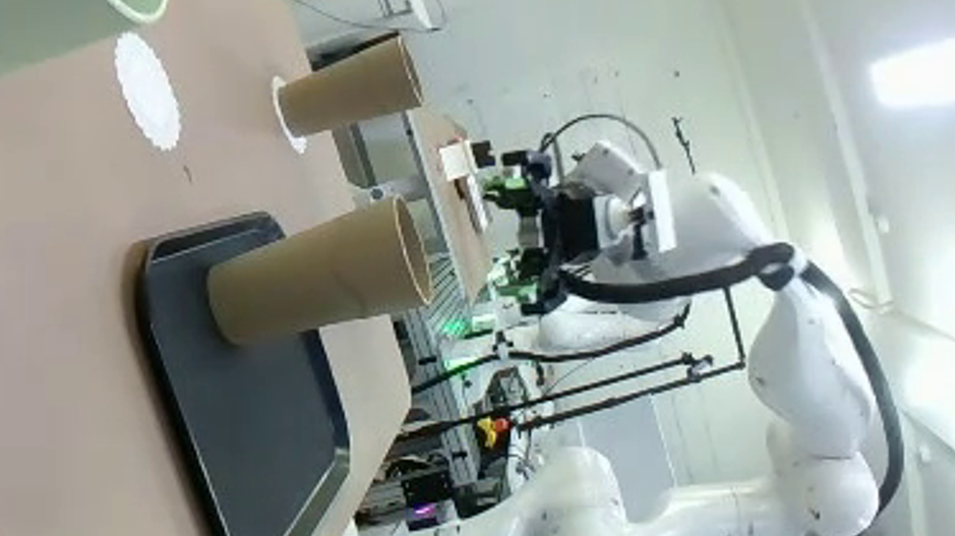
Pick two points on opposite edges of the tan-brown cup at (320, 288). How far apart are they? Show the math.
Actual size ≈ 6.9 cm
Edges: (302, 233), (332, 323)
Size in the image = √((332 − 302)² + (323 − 233)²) = 95 px
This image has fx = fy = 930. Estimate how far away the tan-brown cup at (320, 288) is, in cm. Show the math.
Depth = focal length × actual size ÷ size in the image = 930 × 6.9 ÷ 95 = 67.5 cm
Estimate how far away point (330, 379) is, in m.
0.998
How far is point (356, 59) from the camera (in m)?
1.009
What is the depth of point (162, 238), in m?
0.634
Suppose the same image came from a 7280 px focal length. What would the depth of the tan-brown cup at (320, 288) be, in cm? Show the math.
Depth = focal length × actual size ÷ size in the image = 7280 × 6.9 ÷ 95 = 528.8 cm
